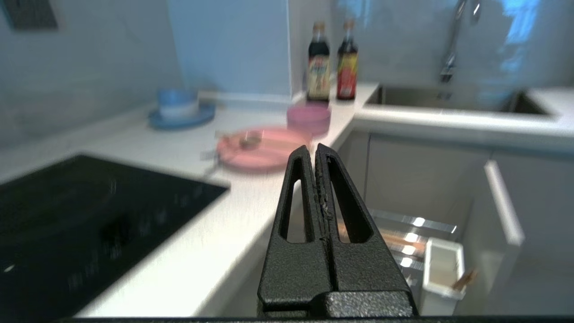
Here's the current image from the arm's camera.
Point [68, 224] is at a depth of 41.7 centimetres.
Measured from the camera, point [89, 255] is 36.5 centimetres away.
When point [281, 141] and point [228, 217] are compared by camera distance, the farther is point [281, 141].
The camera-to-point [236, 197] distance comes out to 48.1 centimetres.
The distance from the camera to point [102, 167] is 57.0 centimetres.
